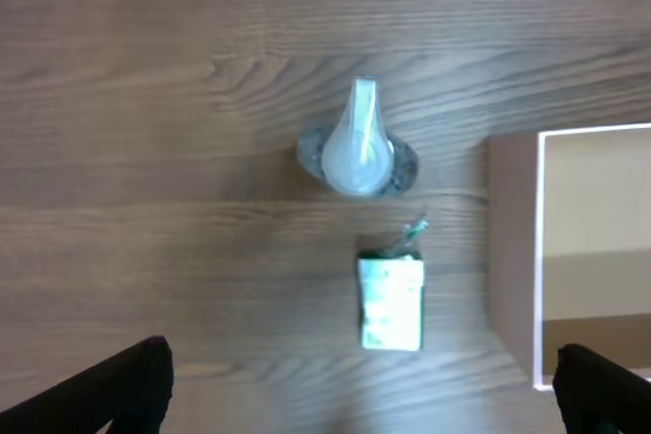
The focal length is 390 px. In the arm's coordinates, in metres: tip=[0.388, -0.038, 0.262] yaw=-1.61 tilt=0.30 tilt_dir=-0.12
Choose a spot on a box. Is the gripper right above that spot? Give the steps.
Box: pixel (621, 199)
Where the gripper would land: (359, 208)
Gap right in the picture ≈ 0.246 m
Gap up in the picture ≈ 0.011 m
Picture right, in the arm's axes = (cos(yaw), sin(yaw)) = (cos(-1.61), sin(-1.61)) = (-0.039, -0.999)
Picture up, in the arm's axes = (-sin(yaw), cos(yaw)) = (0.999, -0.039)
Move = gap right * picture right + gap up * picture up = 0.246 * (-0.039, -0.999) + 0.011 * (0.999, -0.039) = (0.001, -0.246) m
New position = tip + move = (0.388, -0.038) + (0.001, -0.246) = (0.389, -0.284) m
Distance to move = sqrt(0.001^2 + (-0.246)^2) = 0.246 m
Lined up (within 0.02 m)? 0.246 >= 0.02, so no
